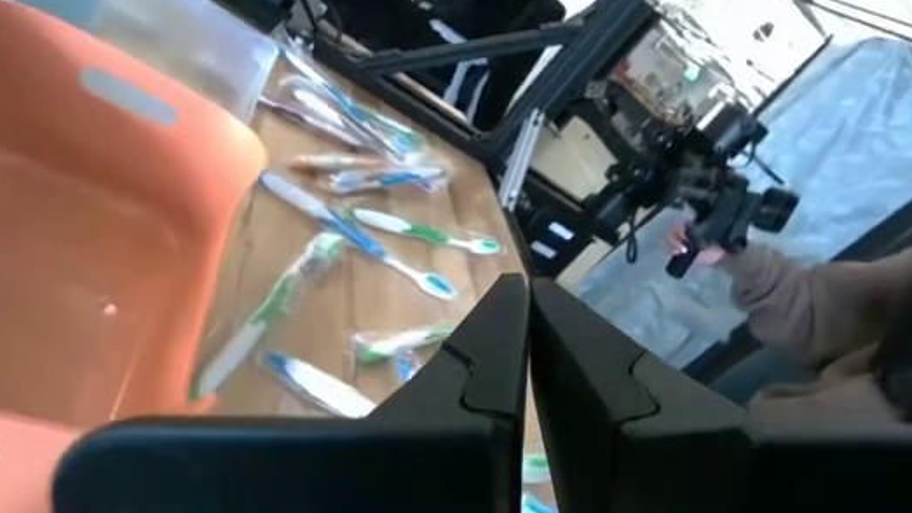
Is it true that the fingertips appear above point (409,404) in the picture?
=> yes
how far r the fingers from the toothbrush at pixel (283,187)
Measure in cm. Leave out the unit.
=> 35.7
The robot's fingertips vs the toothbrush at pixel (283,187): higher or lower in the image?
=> lower
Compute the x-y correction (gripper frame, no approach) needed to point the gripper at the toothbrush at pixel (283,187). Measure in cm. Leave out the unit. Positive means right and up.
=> (-15.4, -7.6)
